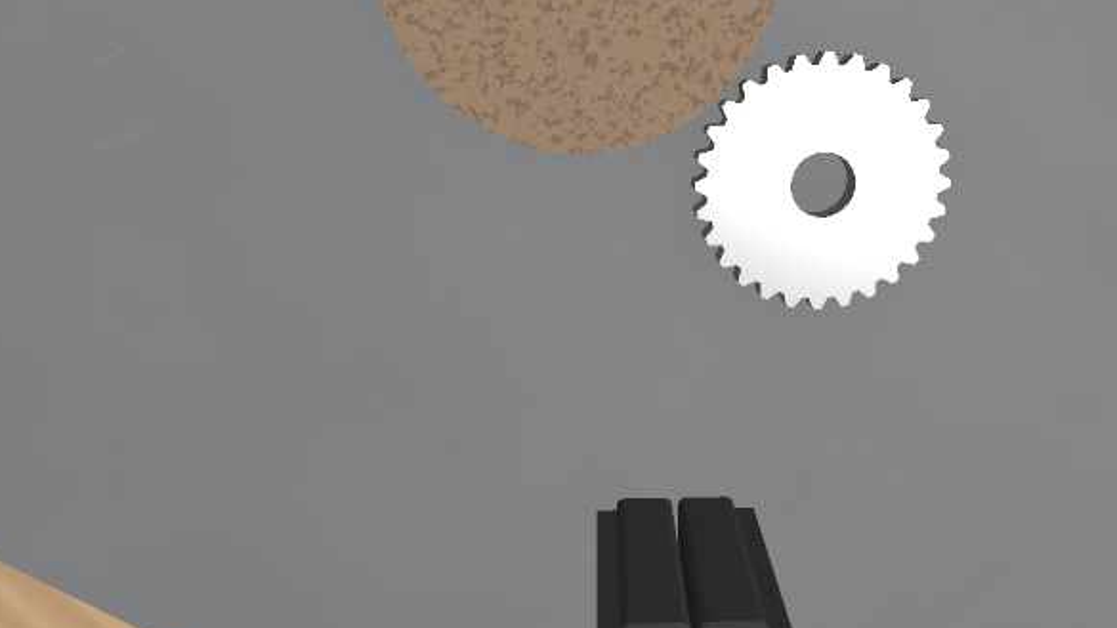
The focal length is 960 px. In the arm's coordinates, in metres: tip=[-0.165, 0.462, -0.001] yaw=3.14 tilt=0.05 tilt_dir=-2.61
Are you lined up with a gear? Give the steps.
Gear: at (800, 128)
Going straight down, the gripper lands at: (631, 364)
Offset right in the image ≈ 0.038 m
Offset up in the image ≈ 0.057 m
Image right, in the arm's axes = (cos(yaw), sin(yaw)) = (cos(3.14), sin(3.14)) = (-1.000, 0.002)
Image up, in the arm's axes = (-sin(yaw), cos(yaw)) = (-0.002, -1.000)
Move = offset right × image right + offset up × image up = 0.038 × (-1.000, 0.002) + 0.057 × (-0.002, -1.000) = (-0.038, -0.057) m
New position = tip + move = (-0.165, 0.462) + (-0.038, -0.057) = (-0.203, 0.405) m
Length of the move = √((-0.038)² + (-0.057)²) = 0.069 m
Lined up (within 0.02 m)? 0.069 ≥ 0.02, so no
